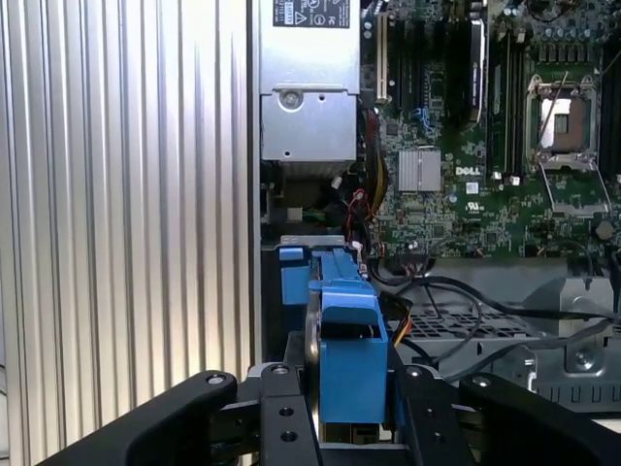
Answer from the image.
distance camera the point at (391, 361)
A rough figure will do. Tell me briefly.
Looks like 13 cm.
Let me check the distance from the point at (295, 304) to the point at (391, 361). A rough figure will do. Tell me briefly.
15 cm
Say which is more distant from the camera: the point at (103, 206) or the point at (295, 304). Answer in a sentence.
I'd go with the point at (103, 206).
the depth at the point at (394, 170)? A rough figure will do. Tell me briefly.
Roughly 40 cm from the viewpoint.
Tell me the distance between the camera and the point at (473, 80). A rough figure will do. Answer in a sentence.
Its depth is about 33 cm.
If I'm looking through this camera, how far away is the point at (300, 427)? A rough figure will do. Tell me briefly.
9 cm, roughly.
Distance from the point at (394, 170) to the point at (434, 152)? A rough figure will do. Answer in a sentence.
That's roughly 4 cm.
